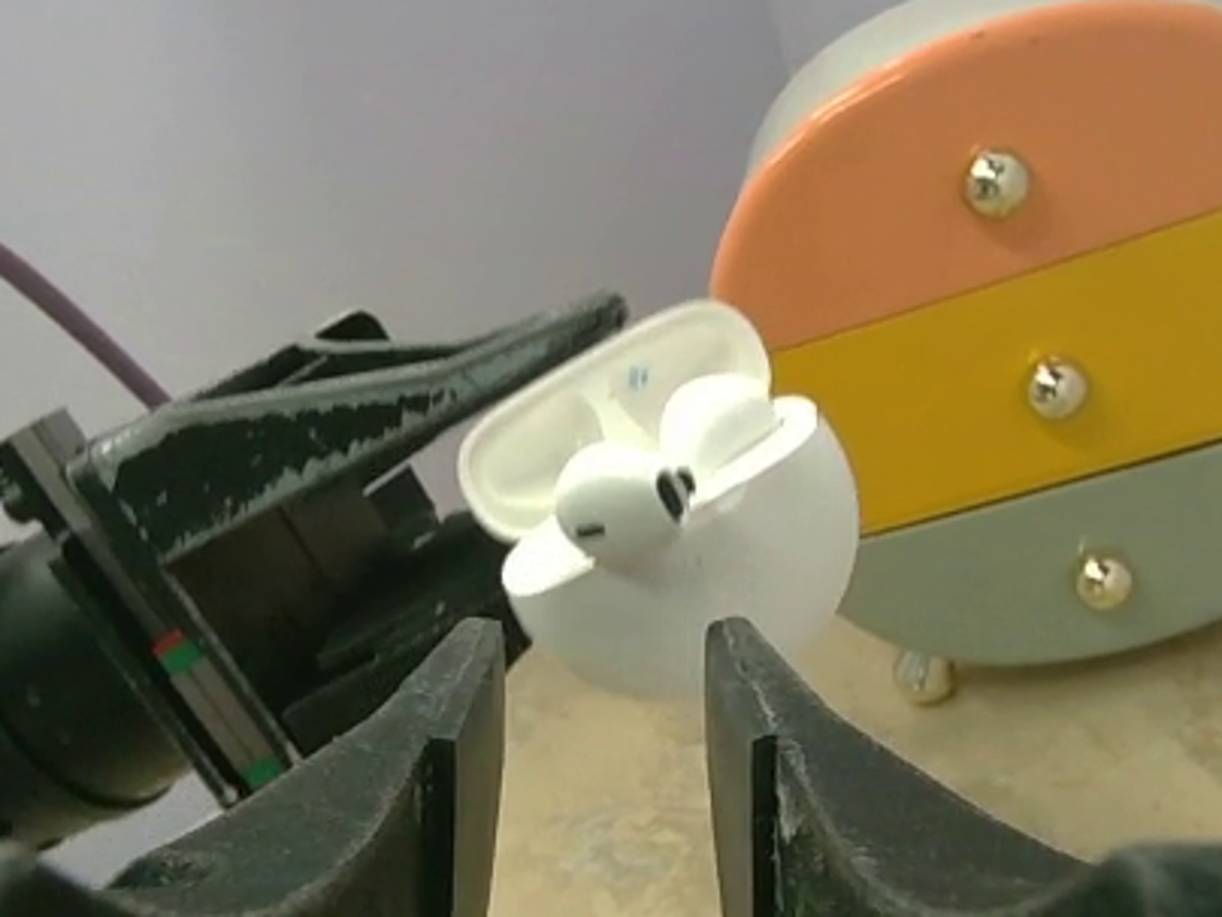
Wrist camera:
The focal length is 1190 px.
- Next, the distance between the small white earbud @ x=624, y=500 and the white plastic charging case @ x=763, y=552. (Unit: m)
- 0.020 meters
